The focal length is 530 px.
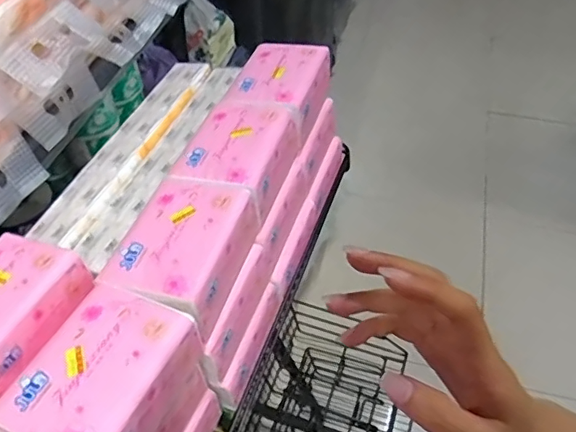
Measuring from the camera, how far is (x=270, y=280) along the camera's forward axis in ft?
1.751

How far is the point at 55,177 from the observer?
96.4 centimetres

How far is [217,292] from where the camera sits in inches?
16.75

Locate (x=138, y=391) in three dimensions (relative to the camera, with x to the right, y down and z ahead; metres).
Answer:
(-0.098, 0.115, 0.348)

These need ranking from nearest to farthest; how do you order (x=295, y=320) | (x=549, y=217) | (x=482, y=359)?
1. (x=482, y=359)
2. (x=295, y=320)
3. (x=549, y=217)

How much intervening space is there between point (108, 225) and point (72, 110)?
0.908ft

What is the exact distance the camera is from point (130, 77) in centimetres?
93.4

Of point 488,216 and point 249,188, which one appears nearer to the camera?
point 249,188

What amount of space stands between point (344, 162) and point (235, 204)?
0.284m

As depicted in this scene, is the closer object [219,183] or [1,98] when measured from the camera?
[219,183]

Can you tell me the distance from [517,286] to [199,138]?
1885mm

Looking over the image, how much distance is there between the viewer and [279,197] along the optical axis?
0.531m

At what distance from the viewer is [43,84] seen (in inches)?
23.26

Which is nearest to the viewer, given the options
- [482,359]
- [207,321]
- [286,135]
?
[482,359]

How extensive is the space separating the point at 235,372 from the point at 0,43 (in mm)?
433

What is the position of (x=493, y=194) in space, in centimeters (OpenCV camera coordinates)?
(71.7, -7.5, 185.1)

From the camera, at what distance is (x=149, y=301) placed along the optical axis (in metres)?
0.389

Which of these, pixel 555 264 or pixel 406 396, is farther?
pixel 555 264

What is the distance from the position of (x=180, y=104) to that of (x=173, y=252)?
0.834 ft

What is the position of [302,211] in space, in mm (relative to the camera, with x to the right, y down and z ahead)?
(16, -5, 596)

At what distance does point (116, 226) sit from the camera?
490mm

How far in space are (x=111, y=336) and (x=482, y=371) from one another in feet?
0.801

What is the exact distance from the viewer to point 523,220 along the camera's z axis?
186.8 centimetres
